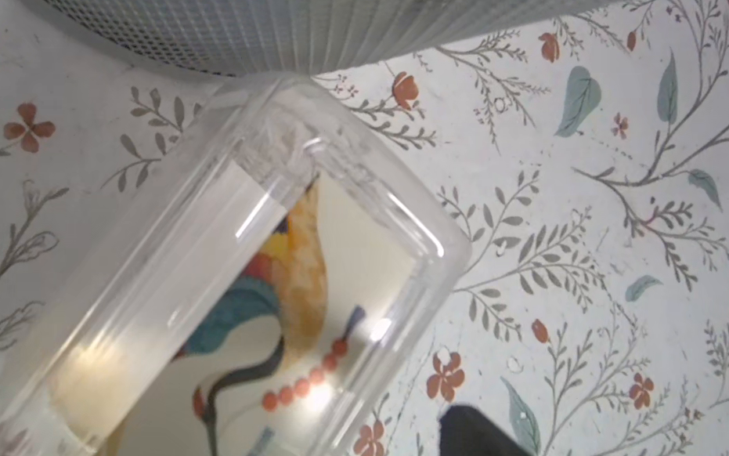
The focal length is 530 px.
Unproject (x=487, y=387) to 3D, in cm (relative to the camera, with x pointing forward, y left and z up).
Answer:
(22.2, -3.9, -5.2)

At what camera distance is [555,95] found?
24.3 centimetres

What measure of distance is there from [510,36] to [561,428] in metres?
0.14

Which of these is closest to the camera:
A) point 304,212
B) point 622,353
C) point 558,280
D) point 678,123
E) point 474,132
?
point 304,212

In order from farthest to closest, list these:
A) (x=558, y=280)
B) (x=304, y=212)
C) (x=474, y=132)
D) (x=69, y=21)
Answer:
(x=558, y=280), (x=474, y=132), (x=69, y=21), (x=304, y=212)

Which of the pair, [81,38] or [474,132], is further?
[474,132]

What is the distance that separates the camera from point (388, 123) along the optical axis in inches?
7.58

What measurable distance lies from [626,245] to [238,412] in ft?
0.71

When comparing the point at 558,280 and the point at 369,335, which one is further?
the point at 558,280

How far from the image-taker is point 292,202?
95mm

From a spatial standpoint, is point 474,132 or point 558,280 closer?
point 474,132

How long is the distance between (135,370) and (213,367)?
0.043 ft

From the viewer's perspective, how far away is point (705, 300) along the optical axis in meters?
0.30

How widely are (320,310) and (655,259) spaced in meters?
0.22

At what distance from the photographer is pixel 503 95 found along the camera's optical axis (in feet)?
0.74

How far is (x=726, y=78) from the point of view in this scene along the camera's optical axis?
31.5cm

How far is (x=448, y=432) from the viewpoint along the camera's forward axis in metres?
0.11

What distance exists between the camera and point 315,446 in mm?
104

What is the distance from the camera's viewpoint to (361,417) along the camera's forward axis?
4.32 inches

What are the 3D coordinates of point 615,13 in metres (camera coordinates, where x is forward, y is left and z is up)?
(0.266, -0.106, 0.090)

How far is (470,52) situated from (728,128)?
164 millimetres

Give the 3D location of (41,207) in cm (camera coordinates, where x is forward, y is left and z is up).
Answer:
(12.3, 8.4, 0.4)

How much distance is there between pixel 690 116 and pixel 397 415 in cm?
20.0
